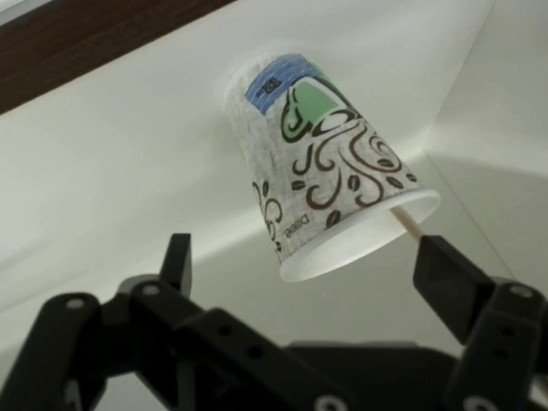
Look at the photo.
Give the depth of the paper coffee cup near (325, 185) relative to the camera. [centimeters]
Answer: About 19.5 centimeters.
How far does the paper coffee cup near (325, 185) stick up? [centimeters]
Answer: Its top is 11.3 centimeters up.
